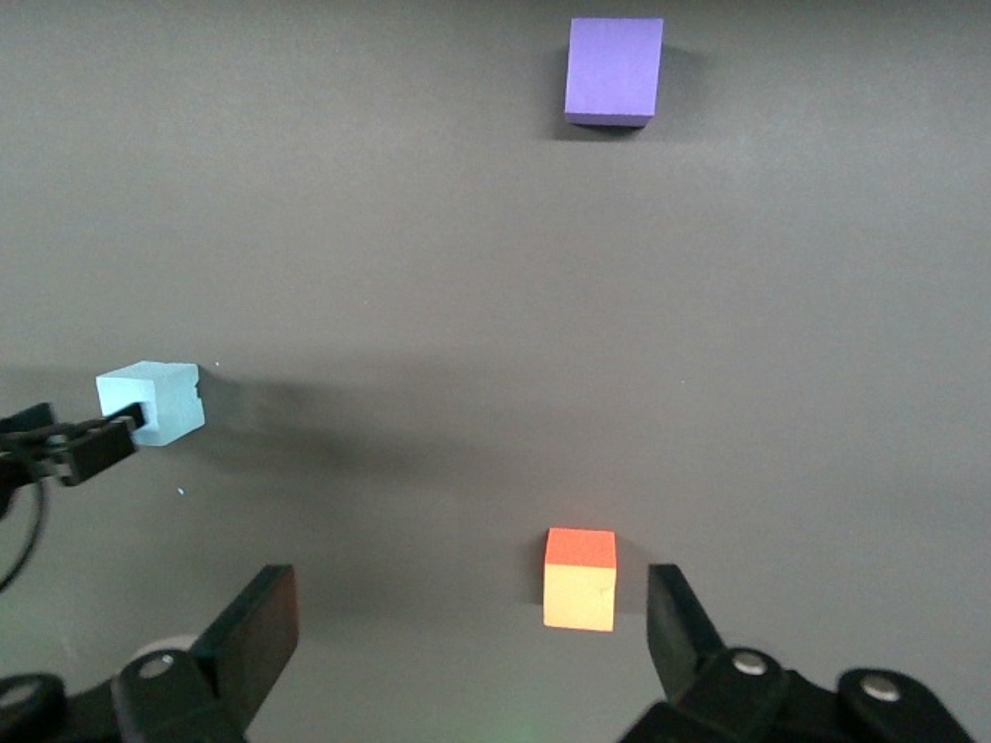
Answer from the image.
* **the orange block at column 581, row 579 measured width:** 6.2 cm
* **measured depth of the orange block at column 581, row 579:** 50.6 cm
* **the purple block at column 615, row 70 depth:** 40.0 cm
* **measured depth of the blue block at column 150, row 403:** 52.5 cm
